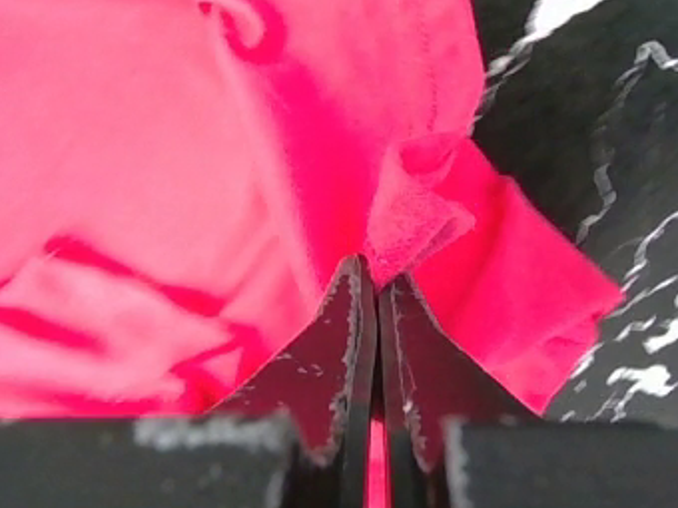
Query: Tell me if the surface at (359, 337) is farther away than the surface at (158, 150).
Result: no
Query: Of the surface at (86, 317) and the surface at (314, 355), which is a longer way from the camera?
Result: the surface at (86, 317)
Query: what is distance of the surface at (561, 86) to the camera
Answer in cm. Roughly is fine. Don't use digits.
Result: twenty-five centimetres
